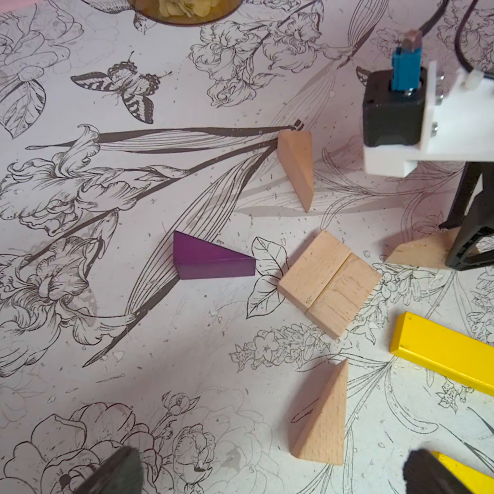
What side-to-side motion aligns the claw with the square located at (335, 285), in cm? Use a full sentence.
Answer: Laterally, the square located at (335, 285) lies away from the gripper tips by 4.5 centimeters right.
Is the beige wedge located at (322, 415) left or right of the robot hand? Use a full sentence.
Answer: To grasp the beige wedge located at (322, 415), the jaws have to slide right.
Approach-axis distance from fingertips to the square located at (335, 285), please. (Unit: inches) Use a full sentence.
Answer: The along-axis distance from the fingertips to the square located at (335, 285) works out to 6.2 inches.
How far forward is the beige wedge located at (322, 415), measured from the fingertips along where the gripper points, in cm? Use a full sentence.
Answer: The forward offset of the beige wedge located at (322, 415) from the gripper's fingertips along the tool axis is 8.1 centimeters.
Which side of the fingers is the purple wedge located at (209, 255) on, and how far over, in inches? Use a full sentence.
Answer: To line the gripper up with the purple wedge located at (209, 255), it needs to move 1.9 inches left.
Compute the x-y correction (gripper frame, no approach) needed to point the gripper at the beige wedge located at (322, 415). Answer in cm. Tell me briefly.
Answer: Shift 2.8 centimeters right and 6.9 centimeters down.
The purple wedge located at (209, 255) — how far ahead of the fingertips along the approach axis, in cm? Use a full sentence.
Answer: The gripper's remaining advance to be level with the purple wedge located at (209, 255) is 15.3 centimeters.
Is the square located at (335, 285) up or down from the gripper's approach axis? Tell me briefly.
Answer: It's down.
